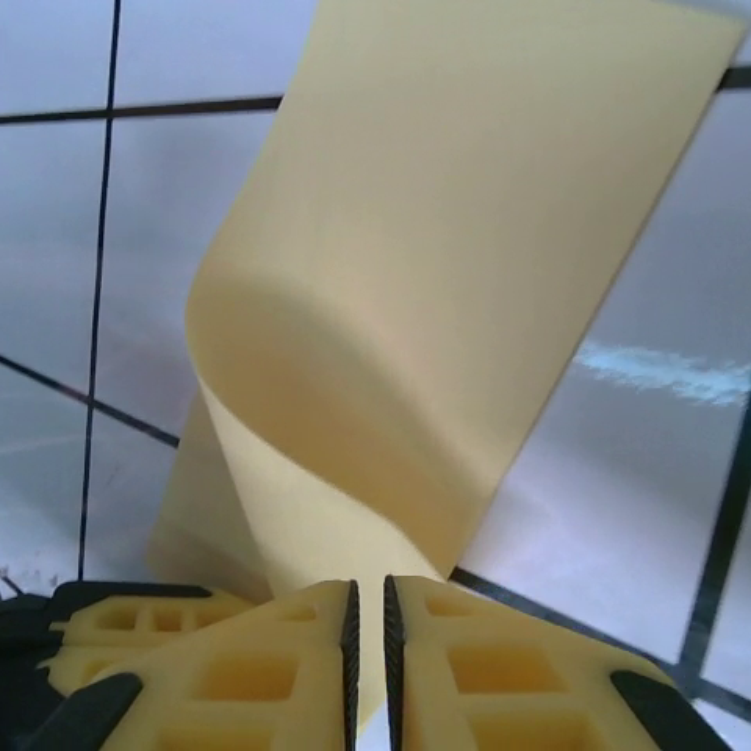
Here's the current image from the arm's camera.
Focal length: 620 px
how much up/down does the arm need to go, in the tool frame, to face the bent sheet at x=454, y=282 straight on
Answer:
Up 0.033 m.
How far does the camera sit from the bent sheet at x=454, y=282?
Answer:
0.130 m.
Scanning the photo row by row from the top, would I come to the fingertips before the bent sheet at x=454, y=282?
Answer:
No.
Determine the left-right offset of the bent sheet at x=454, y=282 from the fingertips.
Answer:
Right 0.018 m.
